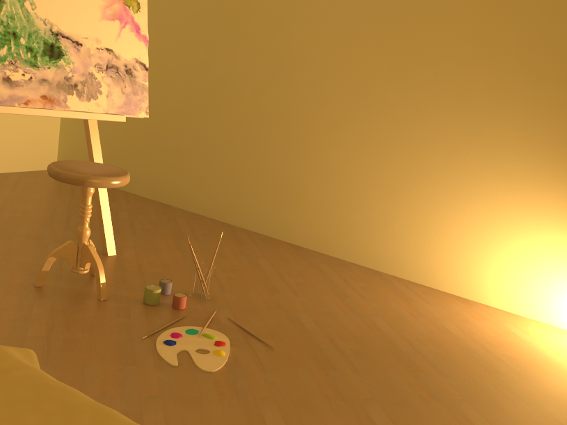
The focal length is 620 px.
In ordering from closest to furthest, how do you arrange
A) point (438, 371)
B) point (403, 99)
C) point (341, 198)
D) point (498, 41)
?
1. point (438, 371)
2. point (498, 41)
3. point (403, 99)
4. point (341, 198)

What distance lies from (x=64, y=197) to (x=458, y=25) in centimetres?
278

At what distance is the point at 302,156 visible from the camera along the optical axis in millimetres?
4029

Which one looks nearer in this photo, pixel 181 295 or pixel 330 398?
pixel 330 398

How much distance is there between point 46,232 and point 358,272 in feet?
6.04

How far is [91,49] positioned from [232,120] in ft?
4.49

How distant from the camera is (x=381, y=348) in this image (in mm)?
2711

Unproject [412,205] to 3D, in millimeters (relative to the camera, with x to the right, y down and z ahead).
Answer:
(771, -41, 3724)

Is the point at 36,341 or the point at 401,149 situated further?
the point at 401,149

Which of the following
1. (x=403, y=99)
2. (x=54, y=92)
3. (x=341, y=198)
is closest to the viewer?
(x=54, y=92)

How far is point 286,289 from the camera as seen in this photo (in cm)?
324

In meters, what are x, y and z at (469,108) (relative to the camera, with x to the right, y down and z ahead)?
(1.05, -0.59, 3.51)

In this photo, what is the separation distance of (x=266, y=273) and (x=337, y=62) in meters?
1.40

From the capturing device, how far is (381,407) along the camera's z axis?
2.20 metres

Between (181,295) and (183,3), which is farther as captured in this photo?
(183,3)

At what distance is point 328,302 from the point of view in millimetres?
3162

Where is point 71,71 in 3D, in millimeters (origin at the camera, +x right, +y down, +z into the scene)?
(-1021, -679, 2955)

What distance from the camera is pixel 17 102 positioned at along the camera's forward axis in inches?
109

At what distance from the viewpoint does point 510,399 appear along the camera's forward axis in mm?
2452

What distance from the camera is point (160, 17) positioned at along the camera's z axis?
4.43 m

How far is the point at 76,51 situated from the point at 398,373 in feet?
6.88

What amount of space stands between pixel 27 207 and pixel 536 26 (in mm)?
3153

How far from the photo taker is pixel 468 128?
3.52 m
